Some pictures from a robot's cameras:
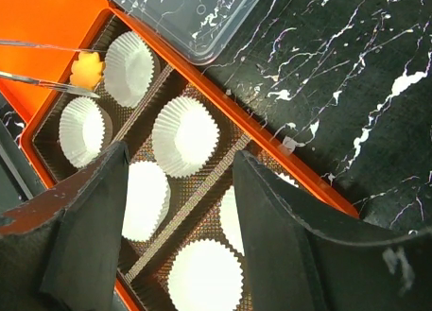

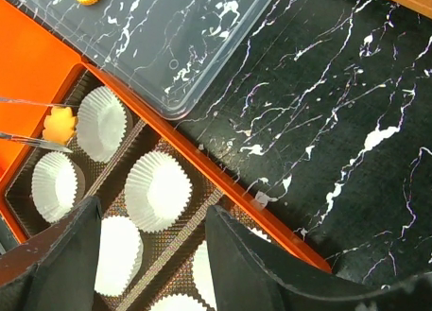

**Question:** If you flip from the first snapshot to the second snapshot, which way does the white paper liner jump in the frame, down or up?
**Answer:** down

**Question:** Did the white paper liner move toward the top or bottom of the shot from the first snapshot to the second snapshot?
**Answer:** bottom

